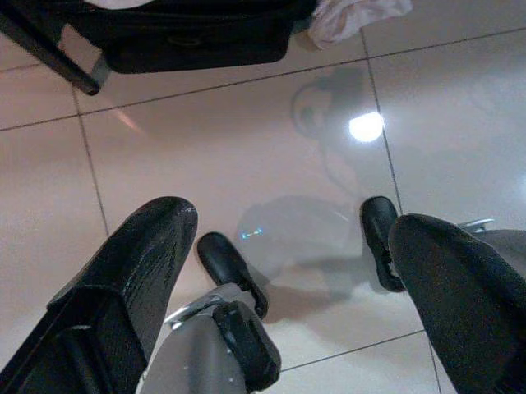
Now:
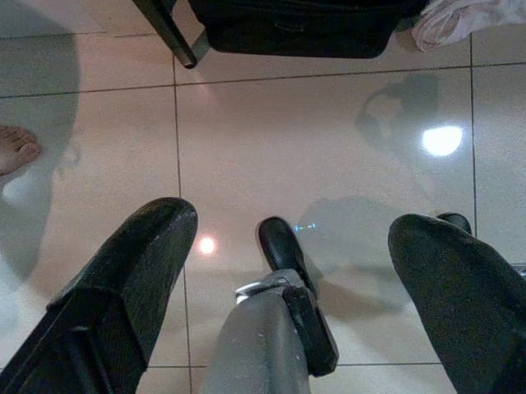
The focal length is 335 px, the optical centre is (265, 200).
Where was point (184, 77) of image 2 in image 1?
[89, 105]
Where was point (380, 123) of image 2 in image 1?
[297, 122]
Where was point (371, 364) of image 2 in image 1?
[333, 356]
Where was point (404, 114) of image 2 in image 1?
[317, 110]
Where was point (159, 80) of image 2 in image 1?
[60, 111]
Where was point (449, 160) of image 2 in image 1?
[366, 147]
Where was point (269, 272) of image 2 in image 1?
[213, 287]
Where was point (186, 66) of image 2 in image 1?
[88, 93]
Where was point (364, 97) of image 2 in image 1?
[277, 99]
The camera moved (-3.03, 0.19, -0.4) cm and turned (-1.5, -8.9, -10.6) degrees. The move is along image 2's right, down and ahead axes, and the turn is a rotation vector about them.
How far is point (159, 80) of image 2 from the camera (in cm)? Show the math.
Match in image 1: (60, 111)
Lens distortion: small
With the camera's turn undone = (60, 111) rotated by (1.5, 8.9, 10.6) degrees = (143, 79)
Shift in x = 143 − 159 = -16 px
Pixels from centre = 143 − 265 = -122 px
Depth = (focal length × move right − pixels from centre × move ahead) / shift = (335 × (-3.03) − (-122) × (-0.4)) / (-16) = (-1015.05 − 48.8) / (-16) = -1063.85 / (-16) = 66.5 cm
